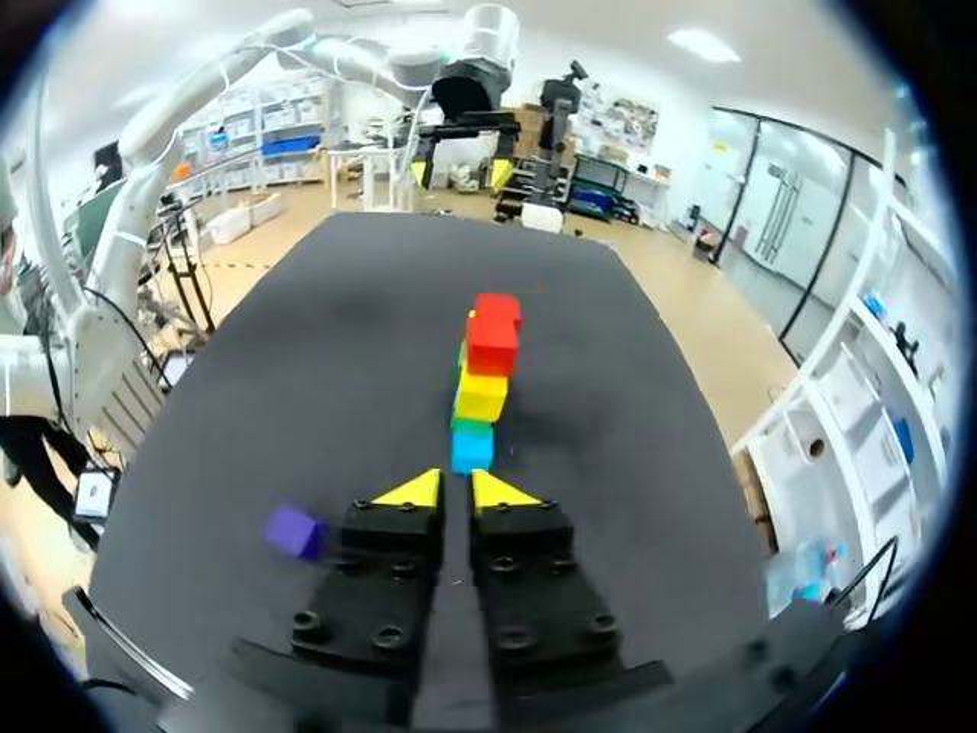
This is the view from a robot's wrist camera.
If a bug swapped left and right in a detector, which object would it wrongly call the left one, the purple cube at [293, 530] or the red cube at [490, 336]?
Answer: the red cube
Suppose the purple cube at [293, 530] gets carried past the red cube at [490, 336] to its far side. Would it go left or right across the image?
Answer: right
